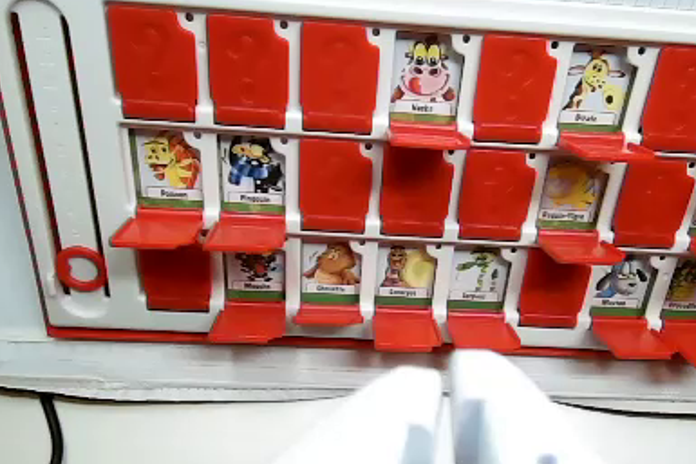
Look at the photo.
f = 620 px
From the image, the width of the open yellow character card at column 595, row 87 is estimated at 1.0 inches.
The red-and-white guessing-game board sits 9.2 inches from the camera.
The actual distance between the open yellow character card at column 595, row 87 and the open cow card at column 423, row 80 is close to 2.5 inches.
